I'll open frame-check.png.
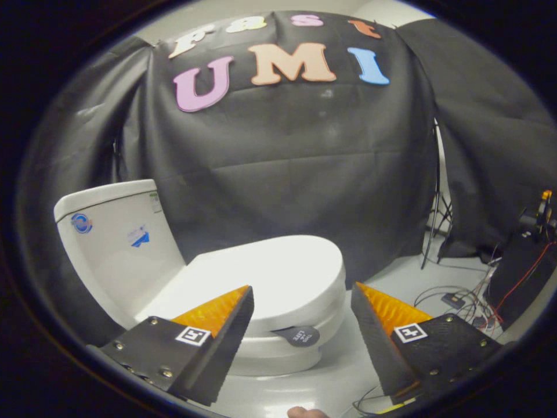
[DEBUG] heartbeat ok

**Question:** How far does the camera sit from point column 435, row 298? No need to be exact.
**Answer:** 54 cm

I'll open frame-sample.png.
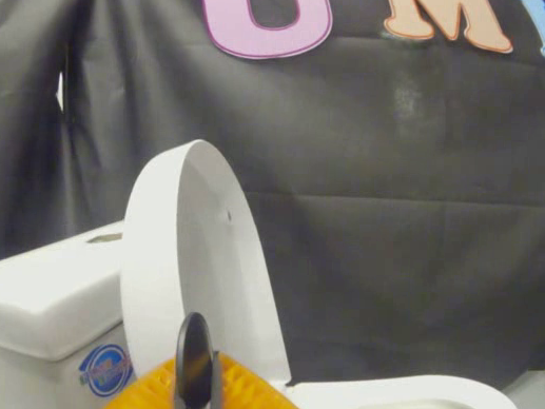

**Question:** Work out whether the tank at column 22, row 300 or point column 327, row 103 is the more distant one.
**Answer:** Point column 327, row 103

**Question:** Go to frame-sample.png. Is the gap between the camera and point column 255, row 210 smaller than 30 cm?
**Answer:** No

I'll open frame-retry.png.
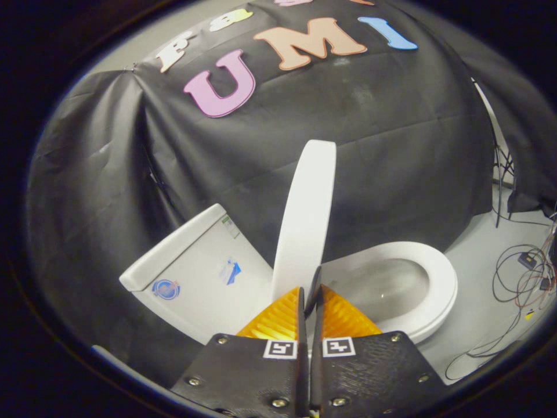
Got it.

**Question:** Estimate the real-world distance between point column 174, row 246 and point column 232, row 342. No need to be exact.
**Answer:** 31 cm

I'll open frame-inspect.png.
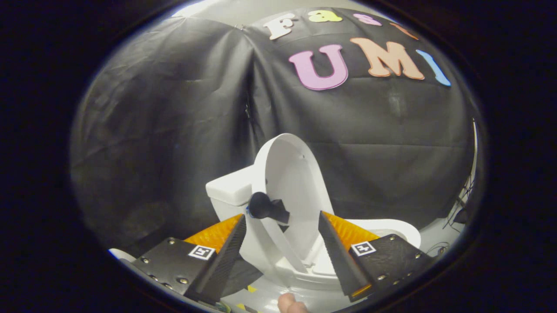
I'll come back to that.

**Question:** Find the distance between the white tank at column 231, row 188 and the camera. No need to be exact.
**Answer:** 25 cm

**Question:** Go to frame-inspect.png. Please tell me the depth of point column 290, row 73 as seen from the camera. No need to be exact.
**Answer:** 71 cm

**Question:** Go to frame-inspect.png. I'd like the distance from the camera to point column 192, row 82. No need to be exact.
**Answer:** 49 cm

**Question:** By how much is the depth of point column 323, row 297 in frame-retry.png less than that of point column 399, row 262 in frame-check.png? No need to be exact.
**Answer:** 83 cm

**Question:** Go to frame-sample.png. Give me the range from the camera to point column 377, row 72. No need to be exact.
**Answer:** 68 cm

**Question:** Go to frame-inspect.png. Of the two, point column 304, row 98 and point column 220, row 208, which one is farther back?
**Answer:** Point column 304, row 98

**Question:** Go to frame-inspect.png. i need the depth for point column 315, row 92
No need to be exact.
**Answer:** 68 cm

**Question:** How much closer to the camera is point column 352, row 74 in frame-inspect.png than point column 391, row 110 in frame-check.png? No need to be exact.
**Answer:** 9 cm

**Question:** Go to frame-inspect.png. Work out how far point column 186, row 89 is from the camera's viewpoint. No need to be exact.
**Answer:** 48 cm

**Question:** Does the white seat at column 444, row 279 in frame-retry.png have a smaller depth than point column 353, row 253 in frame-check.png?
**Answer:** Yes

